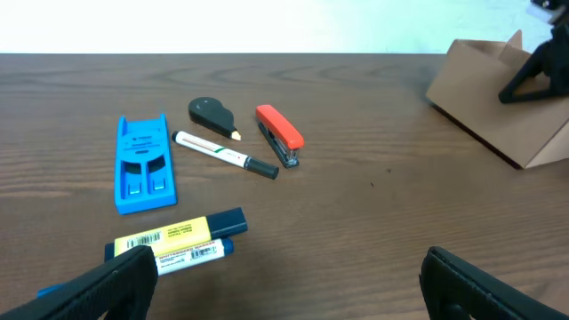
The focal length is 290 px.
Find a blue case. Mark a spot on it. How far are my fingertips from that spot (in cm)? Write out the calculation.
Where the fingertips would meet: pixel (283, 262), depth: about 9.5 cm
Blue case: pixel (145, 187), depth: about 27.6 cm
Ahead = object depth - fingertip depth = 27.6 - 9.5 = 18.1 cm
Right of the fingertips: about -13.5 cm
Down from the fingertips: about -0.8 cm
Distance = sqrt(ahead^2 + right^2 + down^2) = sqrt(18.1^2 + (-13.5)^2 + (-0.8)^2) = 22.6 cm
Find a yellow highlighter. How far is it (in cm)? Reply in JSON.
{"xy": [171, 238], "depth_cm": 24.1}
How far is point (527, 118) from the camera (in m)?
0.366
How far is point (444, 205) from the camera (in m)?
0.324
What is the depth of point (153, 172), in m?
0.295
